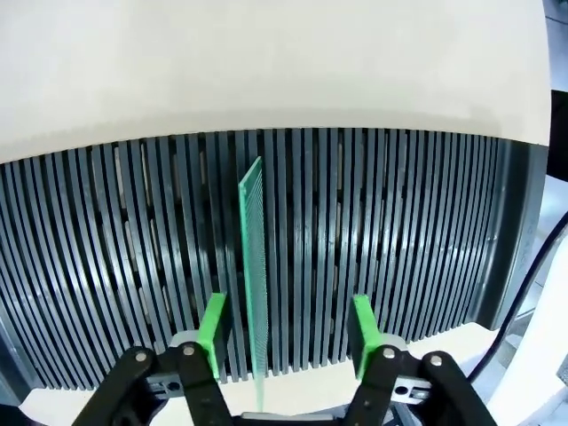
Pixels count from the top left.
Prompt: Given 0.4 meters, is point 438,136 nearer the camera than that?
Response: Yes.

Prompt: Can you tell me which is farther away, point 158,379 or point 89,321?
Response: Point 89,321.

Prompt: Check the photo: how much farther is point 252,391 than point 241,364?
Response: 0.036 meters.

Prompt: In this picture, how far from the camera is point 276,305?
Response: 0.205 meters.

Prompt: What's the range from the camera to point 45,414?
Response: 0.212 meters.

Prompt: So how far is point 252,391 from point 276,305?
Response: 0.108 meters.

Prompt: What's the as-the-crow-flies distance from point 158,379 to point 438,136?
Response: 0.211 meters.

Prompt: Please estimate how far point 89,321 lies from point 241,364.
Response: 0.113 meters.

